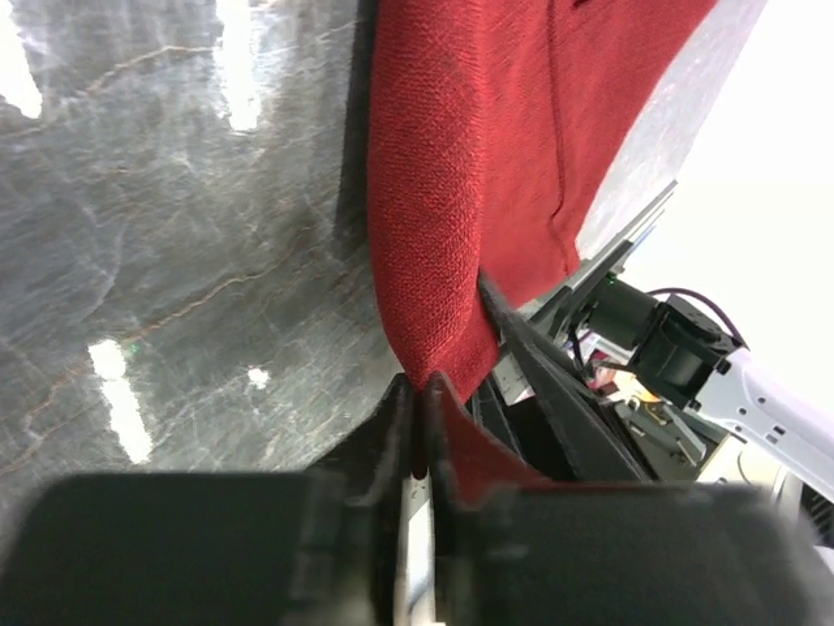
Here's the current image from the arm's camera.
Along the viewing direction, how far away is the red cloth at pixel (508,103)? Give it in cm. Leave out the unit.
Answer: 17.9
